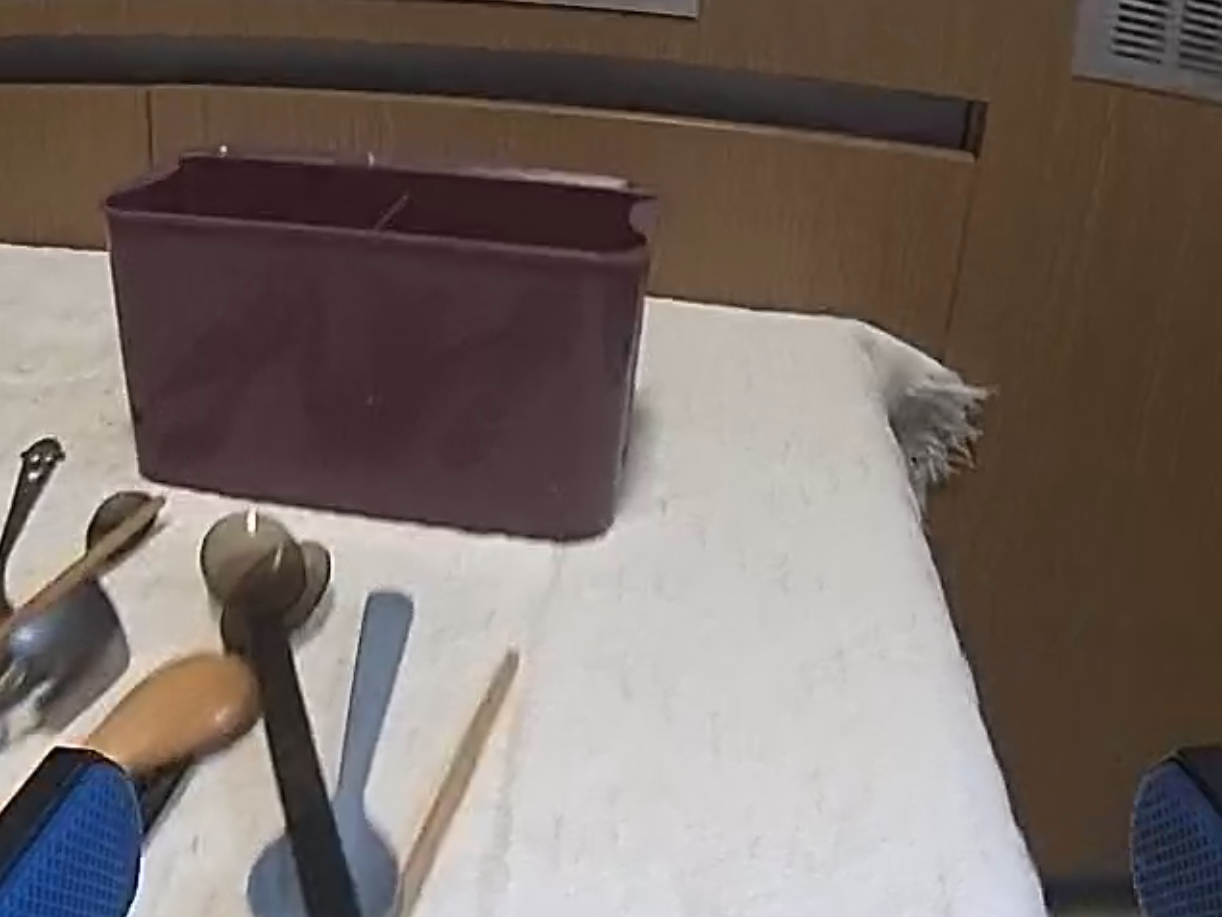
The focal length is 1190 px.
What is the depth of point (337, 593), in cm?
36.4
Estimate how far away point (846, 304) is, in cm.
61.5
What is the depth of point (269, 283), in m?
0.366
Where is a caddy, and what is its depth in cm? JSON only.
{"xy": [383, 366], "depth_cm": 37.6}
